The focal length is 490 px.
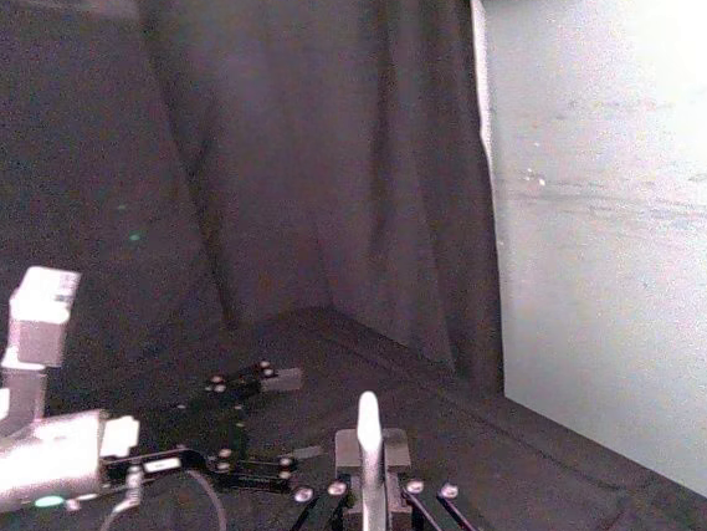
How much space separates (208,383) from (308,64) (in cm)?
55.4

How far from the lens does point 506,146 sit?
32.23 inches

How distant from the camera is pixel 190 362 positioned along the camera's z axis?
74.1 cm

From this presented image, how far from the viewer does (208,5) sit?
0.68 m

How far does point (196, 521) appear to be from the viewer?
0.43 m

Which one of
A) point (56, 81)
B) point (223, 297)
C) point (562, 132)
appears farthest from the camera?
point (223, 297)

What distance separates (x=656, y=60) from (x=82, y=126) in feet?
2.44

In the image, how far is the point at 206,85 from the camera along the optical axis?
0.71 meters

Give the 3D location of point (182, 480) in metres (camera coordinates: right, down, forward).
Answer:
(-0.169, 0.212, 0.476)

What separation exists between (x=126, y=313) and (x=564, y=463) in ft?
2.05

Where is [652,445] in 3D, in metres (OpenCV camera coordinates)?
(0.451, 0.271, 0.748)

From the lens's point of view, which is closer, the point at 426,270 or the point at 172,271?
the point at 172,271

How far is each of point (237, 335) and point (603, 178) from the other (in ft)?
1.98

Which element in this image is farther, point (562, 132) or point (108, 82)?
point (562, 132)

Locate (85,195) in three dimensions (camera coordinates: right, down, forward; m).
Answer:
(-0.378, -0.098, 0.672)

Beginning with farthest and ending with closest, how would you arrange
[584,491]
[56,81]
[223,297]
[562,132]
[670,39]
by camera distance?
[223,297] → [562,132] → [56,81] → [670,39] → [584,491]

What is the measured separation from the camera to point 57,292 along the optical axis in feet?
0.84

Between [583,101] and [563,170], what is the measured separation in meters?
0.10

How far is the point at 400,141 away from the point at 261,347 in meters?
0.41

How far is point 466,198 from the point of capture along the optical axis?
2.757 feet

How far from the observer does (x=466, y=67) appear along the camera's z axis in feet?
2.58

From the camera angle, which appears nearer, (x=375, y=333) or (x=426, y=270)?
(x=375, y=333)

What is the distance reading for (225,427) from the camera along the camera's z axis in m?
0.36
